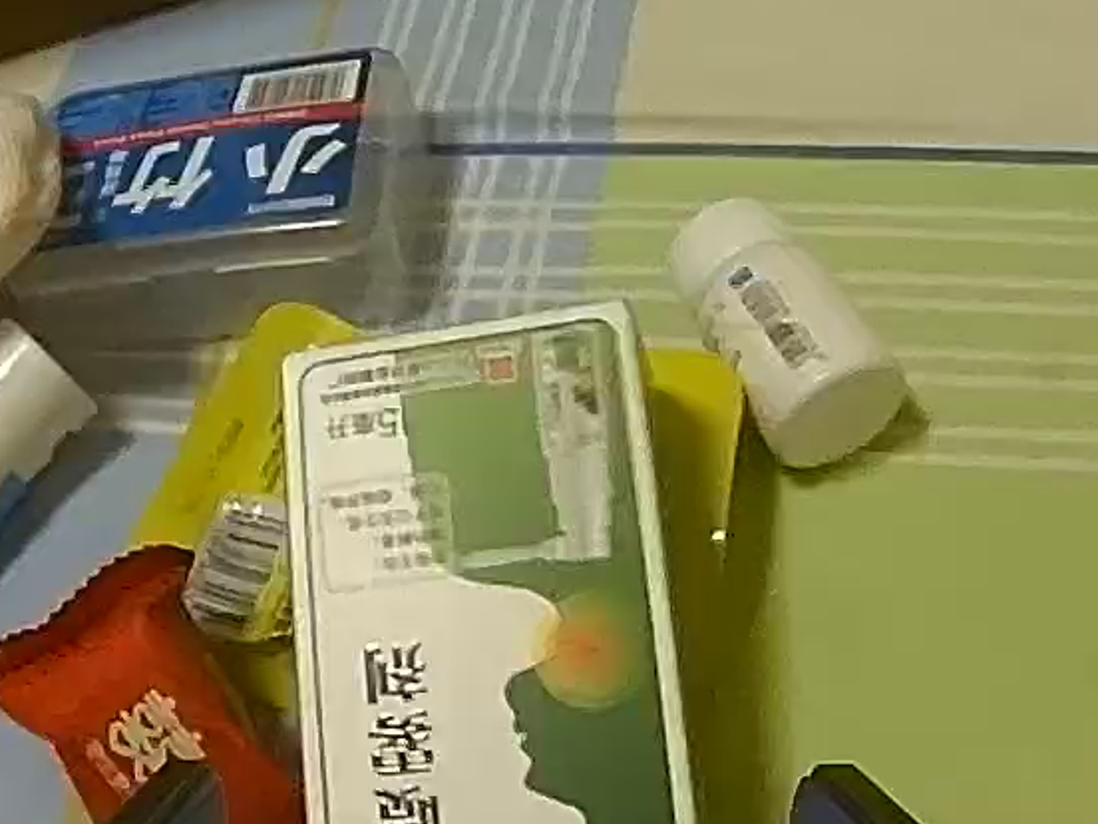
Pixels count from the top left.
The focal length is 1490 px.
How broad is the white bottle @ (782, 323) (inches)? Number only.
0.9
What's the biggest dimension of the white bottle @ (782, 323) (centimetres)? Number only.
5.2
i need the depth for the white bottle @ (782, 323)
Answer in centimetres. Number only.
25.4
